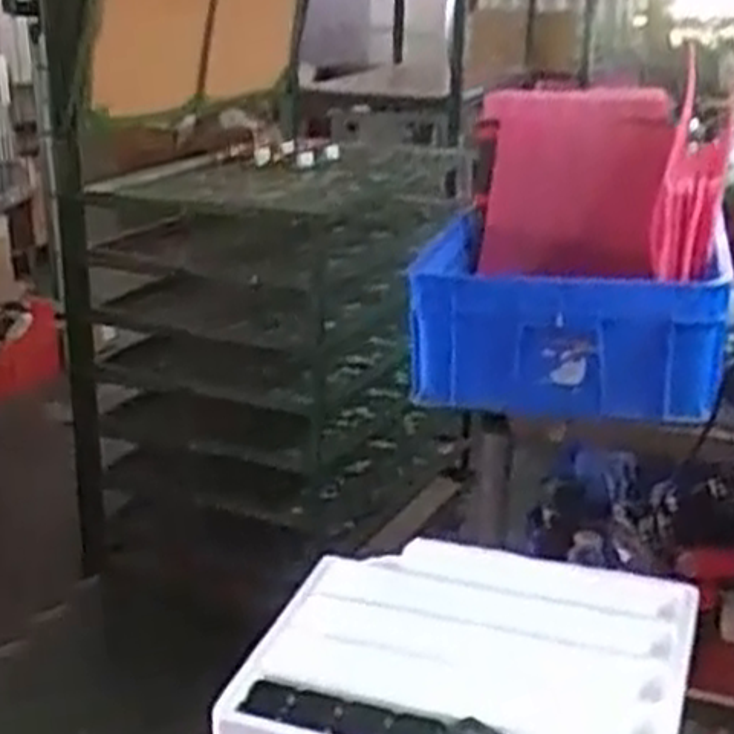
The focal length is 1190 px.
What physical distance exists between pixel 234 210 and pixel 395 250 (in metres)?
0.486

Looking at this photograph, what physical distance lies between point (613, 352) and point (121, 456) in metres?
1.364

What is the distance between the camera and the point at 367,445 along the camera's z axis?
8.698 ft

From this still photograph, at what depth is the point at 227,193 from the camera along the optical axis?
91.73 inches

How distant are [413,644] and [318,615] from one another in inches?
3.09

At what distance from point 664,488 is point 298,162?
1.090 m

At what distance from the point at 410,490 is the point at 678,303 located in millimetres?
1475

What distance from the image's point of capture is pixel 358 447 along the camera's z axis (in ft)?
8.436

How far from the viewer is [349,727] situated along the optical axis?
31.99 inches

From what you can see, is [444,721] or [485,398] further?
[485,398]

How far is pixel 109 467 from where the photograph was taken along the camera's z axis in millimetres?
2664

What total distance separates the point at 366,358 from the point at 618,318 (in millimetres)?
1012

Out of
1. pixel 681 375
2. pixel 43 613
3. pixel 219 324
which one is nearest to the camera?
pixel 681 375

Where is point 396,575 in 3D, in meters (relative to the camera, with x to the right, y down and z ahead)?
(0.026, 0.180, 1.021)

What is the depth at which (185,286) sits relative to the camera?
7.574 ft

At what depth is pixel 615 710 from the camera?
0.865m

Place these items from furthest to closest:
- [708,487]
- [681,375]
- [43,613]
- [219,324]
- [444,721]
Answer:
[43,613] → [219,324] → [708,487] → [681,375] → [444,721]

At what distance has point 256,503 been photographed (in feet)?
8.652

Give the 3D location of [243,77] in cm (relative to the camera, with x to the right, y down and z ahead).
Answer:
(-27.1, -63.4, 262.0)

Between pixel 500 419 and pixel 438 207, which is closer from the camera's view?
pixel 500 419

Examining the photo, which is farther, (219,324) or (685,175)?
(219,324)

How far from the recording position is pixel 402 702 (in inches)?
34.15

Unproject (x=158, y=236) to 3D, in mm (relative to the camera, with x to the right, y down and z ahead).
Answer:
(-430, -269, 2436)
